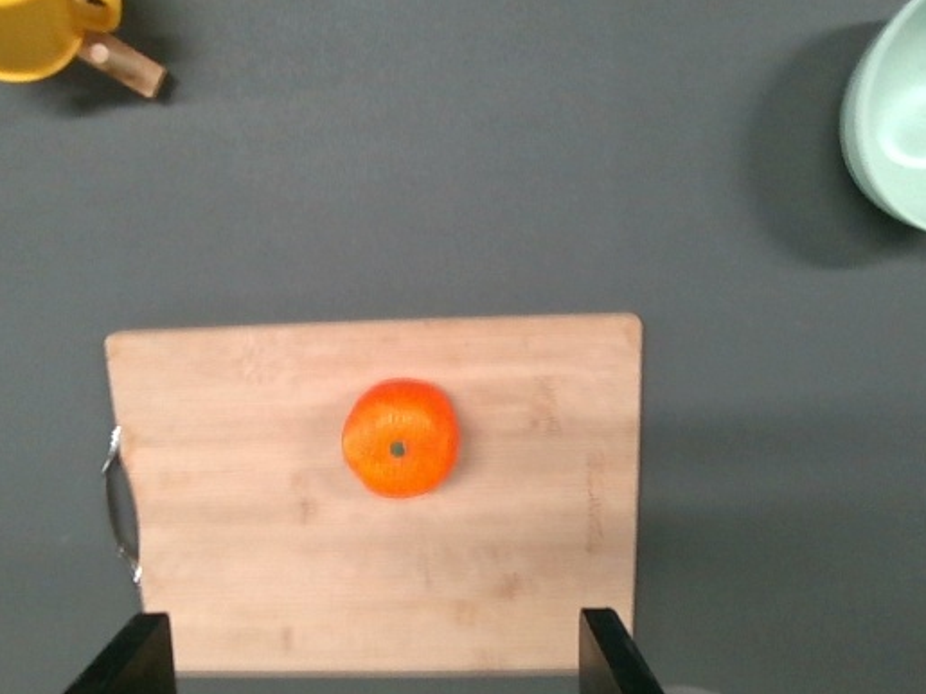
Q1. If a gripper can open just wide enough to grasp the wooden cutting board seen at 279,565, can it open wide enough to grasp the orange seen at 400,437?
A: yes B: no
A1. A

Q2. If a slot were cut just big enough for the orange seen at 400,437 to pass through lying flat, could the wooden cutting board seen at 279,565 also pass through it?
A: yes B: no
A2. B

